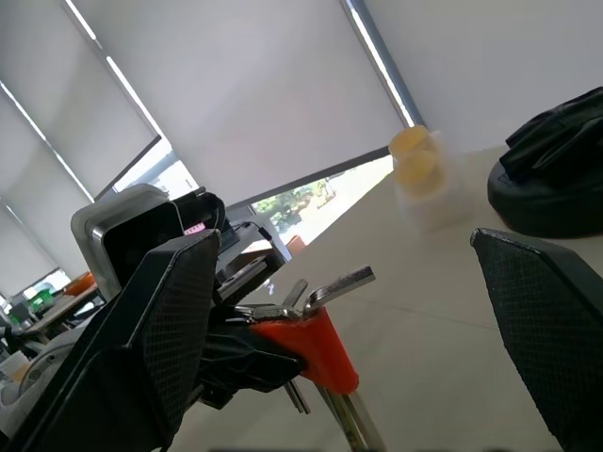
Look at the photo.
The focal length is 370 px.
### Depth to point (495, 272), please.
9.2 centimetres

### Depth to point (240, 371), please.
13.4 centimetres

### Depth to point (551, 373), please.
7.2 centimetres

